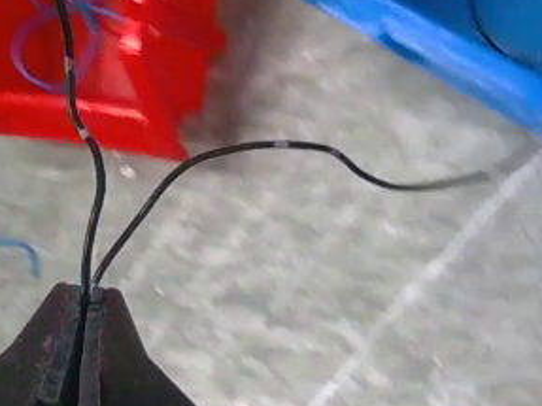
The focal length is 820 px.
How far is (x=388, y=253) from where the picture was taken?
13.96 inches

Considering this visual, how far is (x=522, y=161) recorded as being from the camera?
33.6 centimetres

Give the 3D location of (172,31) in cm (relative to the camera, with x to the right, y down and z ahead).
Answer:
(-4.0, -6.9, 32.7)

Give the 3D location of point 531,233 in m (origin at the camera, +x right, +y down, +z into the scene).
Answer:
(0.096, 0.011, 0.334)

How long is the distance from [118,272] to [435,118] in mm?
167

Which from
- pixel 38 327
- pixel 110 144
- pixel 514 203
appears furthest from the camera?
pixel 110 144

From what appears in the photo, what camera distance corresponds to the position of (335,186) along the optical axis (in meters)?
0.36

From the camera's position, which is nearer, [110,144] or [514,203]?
[514,203]

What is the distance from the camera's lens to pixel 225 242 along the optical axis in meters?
0.38

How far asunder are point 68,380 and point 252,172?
0.29 meters

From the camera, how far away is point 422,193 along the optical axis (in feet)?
1.15

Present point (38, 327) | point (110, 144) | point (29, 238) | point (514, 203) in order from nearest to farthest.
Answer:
1. point (38, 327)
2. point (514, 203)
3. point (110, 144)
4. point (29, 238)

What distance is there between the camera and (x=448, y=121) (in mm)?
346

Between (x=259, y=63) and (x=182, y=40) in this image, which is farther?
(x=259, y=63)

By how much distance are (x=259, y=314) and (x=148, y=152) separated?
3.50 inches

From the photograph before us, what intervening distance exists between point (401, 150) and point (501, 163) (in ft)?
0.13

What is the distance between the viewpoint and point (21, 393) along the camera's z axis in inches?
3.42

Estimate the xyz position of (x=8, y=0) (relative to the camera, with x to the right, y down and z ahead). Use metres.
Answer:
(-0.129, -0.099, 0.386)

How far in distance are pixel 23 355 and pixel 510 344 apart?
26.7cm

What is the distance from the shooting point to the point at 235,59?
0.38 meters

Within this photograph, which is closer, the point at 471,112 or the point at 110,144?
the point at 471,112

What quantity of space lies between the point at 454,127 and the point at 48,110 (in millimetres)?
176

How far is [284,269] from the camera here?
0.37m
